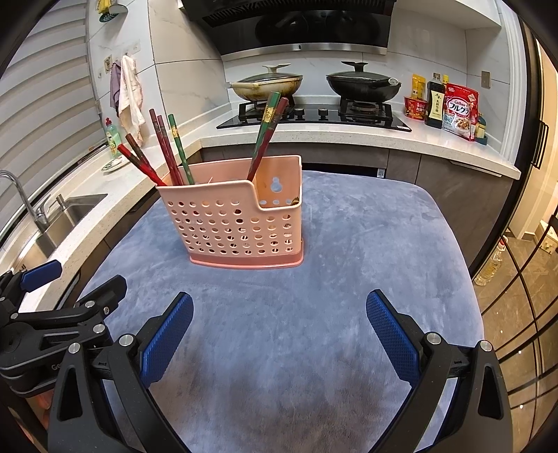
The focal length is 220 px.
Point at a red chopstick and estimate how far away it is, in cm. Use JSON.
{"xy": [126, 153], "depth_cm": 18.8}
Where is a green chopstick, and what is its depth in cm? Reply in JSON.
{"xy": [171, 117], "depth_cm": 24.5}
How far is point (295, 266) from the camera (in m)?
0.315
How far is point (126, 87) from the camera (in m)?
0.558
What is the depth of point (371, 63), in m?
0.797
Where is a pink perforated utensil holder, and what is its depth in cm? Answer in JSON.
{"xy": [233, 222], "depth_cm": 26.3}
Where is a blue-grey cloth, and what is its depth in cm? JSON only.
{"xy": [279, 362], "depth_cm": 21.4}
